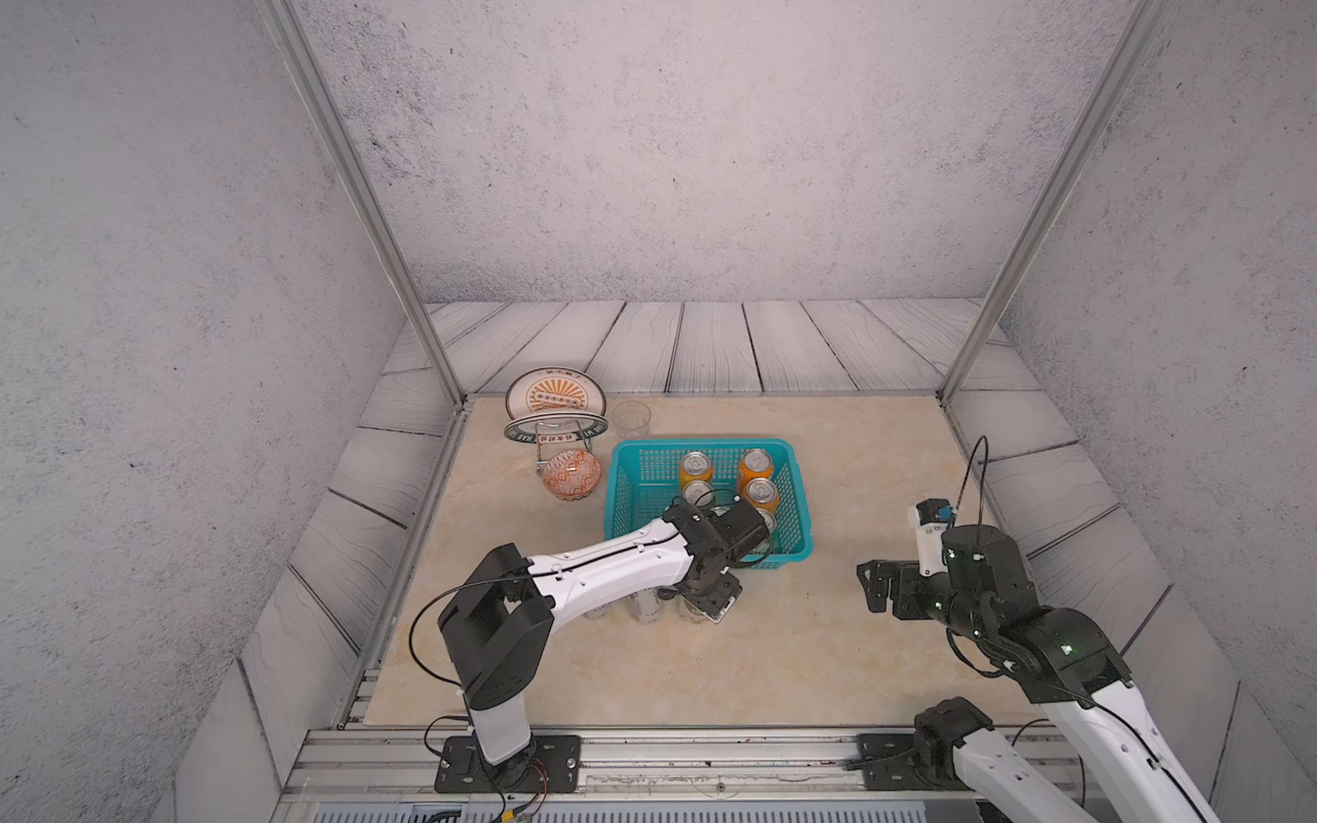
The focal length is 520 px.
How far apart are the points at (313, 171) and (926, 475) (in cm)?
122.5
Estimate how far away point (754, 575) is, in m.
0.934
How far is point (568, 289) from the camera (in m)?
1.058
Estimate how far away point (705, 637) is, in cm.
87.3
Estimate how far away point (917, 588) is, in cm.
62.7
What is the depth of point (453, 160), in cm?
87.0
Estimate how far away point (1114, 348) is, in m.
0.801
